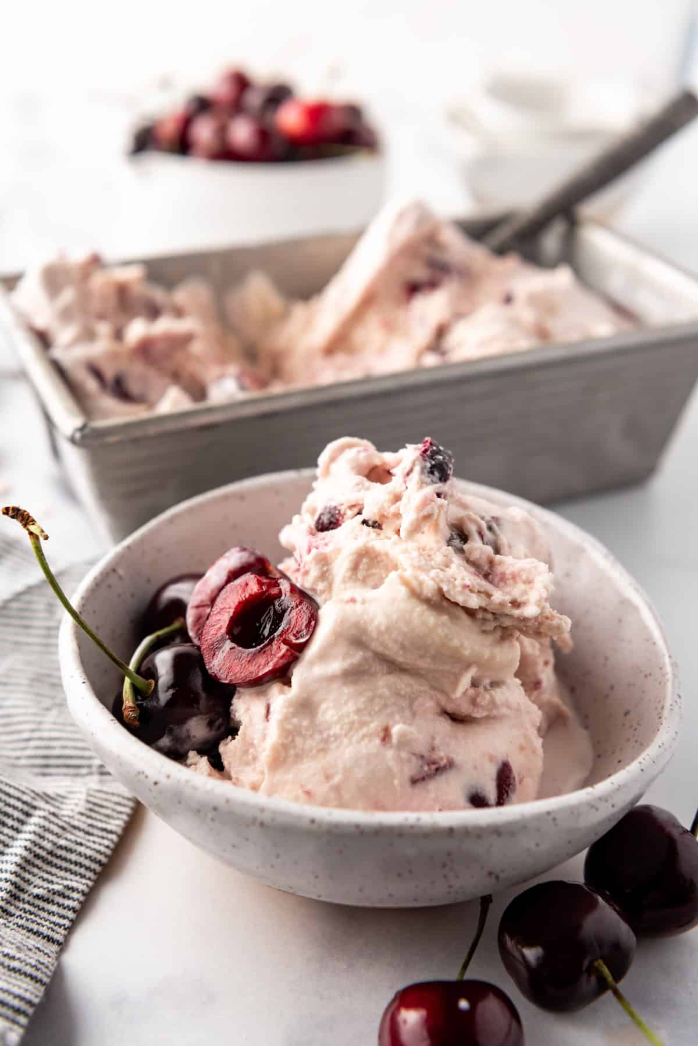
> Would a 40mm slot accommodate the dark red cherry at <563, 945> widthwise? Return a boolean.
true
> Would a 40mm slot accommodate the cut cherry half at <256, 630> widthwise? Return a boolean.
true
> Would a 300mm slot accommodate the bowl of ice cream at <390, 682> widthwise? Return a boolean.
true
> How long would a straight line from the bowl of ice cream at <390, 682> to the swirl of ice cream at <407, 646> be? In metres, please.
approximately 0.009m
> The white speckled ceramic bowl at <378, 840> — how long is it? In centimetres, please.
approximately 11.6cm
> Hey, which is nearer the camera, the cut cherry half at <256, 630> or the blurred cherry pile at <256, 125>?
the cut cherry half
